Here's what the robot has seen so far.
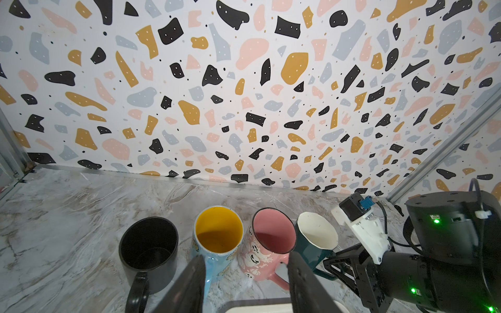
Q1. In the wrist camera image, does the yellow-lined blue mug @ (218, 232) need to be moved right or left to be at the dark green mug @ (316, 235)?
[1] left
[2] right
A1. [2]

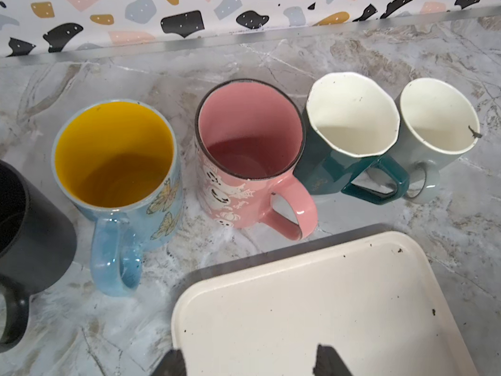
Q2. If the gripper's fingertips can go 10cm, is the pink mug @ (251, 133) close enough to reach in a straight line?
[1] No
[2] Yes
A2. [1]

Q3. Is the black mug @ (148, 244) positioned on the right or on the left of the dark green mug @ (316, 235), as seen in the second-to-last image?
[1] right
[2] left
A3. [2]

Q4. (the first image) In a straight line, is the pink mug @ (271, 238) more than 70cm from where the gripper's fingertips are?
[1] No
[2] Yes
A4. [1]

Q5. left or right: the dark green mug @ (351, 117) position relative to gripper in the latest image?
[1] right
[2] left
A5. [1]

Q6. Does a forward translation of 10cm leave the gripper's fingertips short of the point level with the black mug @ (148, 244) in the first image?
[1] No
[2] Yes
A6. [2]

